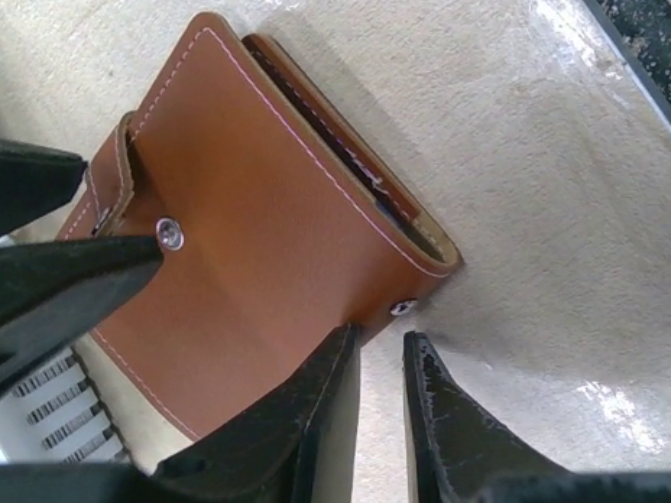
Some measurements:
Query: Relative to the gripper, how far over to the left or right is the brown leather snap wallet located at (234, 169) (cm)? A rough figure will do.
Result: 3 to the left
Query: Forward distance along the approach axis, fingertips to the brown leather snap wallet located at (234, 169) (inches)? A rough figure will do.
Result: 1
